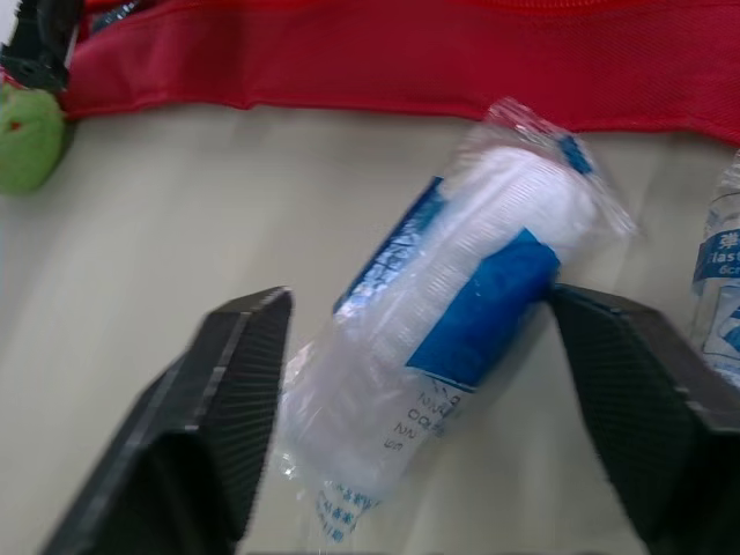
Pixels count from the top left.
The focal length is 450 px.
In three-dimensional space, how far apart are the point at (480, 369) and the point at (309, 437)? 4.5 centimetres
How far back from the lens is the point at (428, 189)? 11.3 centimetres
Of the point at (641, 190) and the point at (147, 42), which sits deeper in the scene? The point at (147, 42)
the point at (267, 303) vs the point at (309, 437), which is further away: The point at (309, 437)
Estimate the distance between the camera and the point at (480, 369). 10.0 centimetres
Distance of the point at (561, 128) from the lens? 11.6 centimetres
